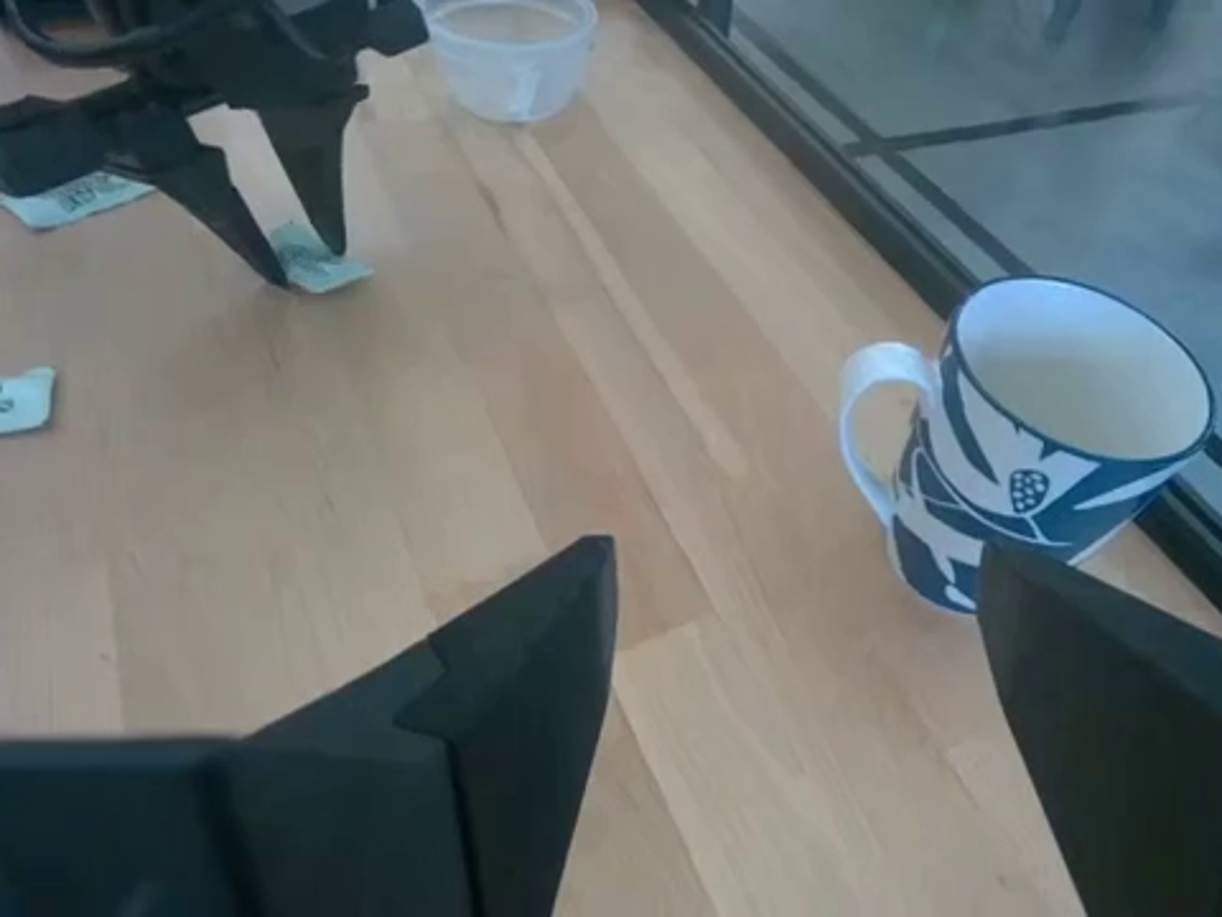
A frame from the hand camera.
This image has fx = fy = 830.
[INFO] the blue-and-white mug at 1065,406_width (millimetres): 120
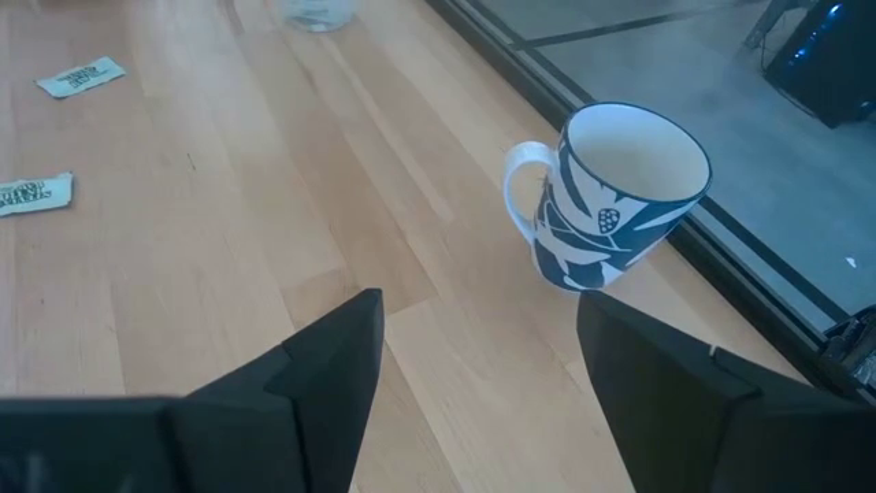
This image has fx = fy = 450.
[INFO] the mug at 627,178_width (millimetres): 120
